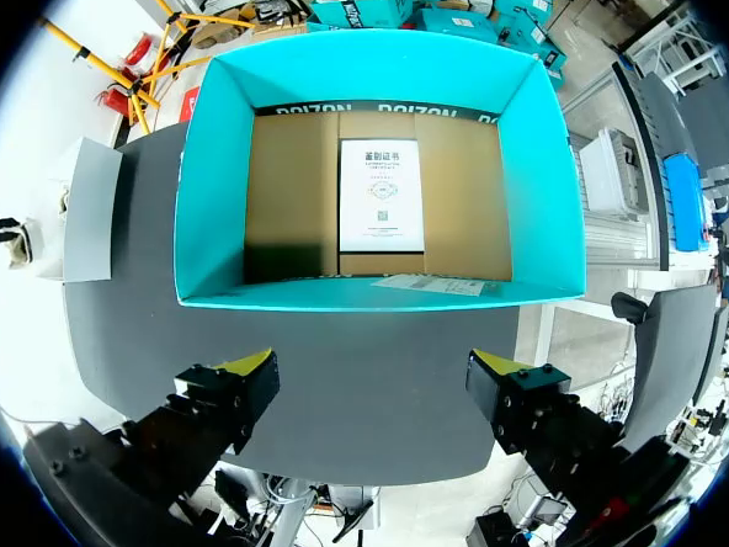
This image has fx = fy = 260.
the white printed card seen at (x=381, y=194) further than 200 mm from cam yes
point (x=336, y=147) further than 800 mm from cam no
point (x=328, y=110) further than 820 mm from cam no
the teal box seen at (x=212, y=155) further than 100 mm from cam yes
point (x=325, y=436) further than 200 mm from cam yes
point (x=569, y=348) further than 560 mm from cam yes
